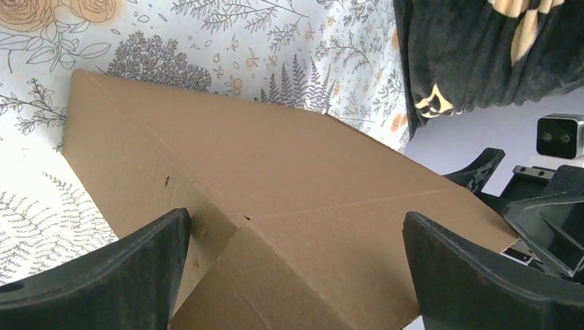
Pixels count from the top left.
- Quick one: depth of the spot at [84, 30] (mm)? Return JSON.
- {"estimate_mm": 234}
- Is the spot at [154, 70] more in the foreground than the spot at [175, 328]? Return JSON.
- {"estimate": false}
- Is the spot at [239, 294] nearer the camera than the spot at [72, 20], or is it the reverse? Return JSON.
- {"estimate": "spot at [239, 294]"}
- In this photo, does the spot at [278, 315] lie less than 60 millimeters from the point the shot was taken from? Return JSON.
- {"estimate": false}
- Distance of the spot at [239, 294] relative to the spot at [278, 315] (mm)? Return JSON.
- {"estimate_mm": 17}
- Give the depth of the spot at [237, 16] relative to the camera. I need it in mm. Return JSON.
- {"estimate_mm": 322}
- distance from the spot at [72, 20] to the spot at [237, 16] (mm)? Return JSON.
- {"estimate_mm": 135}
